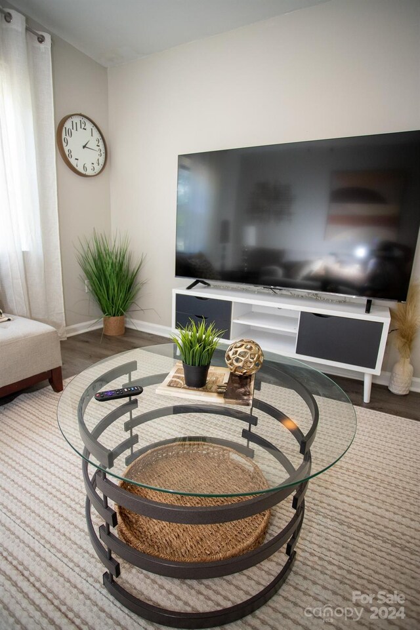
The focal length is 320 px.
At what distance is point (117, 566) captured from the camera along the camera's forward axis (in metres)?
0.88

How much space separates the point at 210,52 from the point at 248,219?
1426 mm

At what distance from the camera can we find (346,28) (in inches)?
81.7

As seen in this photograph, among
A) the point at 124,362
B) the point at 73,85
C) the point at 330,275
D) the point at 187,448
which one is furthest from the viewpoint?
the point at 73,85

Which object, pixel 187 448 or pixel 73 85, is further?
pixel 73 85

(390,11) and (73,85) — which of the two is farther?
(73,85)

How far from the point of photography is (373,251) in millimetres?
2057

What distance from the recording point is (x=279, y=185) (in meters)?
2.27

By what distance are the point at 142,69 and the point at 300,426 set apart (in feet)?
10.9

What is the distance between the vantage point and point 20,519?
3.75 ft

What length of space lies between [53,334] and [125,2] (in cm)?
232

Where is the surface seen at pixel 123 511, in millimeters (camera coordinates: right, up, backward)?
(-291, -664, -1071)

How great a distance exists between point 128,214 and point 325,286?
213 centimetres

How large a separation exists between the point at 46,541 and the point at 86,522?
16cm

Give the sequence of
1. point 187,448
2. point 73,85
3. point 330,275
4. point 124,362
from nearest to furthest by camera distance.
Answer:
point 187,448 < point 124,362 < point 330,275 < point 73,85

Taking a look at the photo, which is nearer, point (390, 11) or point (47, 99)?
point (390, 11)

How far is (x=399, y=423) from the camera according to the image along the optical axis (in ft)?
6.08

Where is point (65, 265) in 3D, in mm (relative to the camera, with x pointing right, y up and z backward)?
(-1366, 467, -3010)

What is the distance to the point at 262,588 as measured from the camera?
0.95 m

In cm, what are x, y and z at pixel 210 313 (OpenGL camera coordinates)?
(0, 2, -252)

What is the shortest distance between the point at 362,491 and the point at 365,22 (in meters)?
2.72

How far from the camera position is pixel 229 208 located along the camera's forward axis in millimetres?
2479

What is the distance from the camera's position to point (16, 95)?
2305 millimetres
